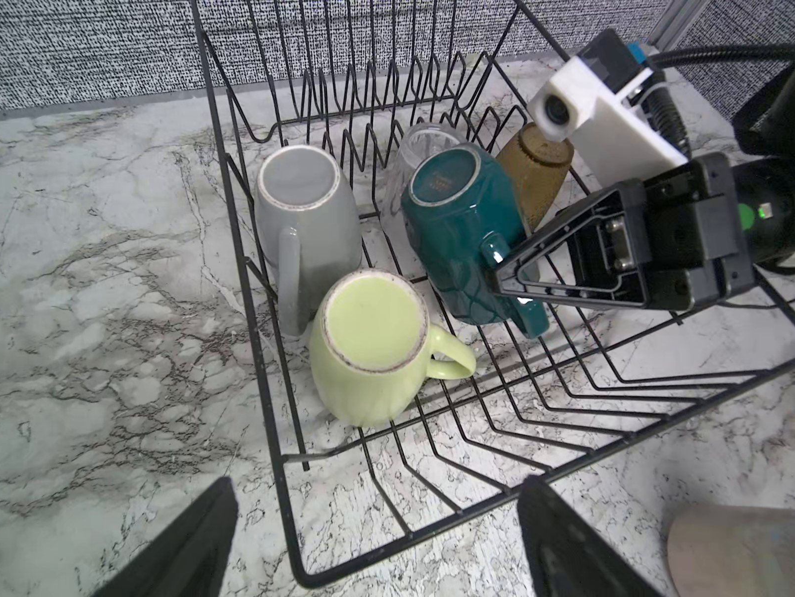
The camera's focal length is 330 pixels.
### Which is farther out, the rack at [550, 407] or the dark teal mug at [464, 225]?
The rack.

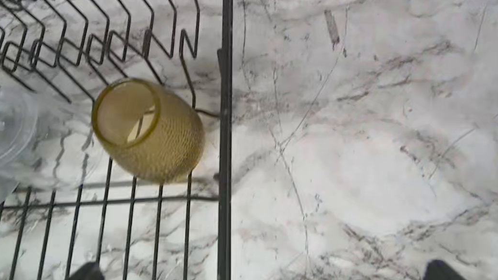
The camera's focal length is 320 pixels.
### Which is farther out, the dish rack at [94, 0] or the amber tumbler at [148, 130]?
The dish rack.

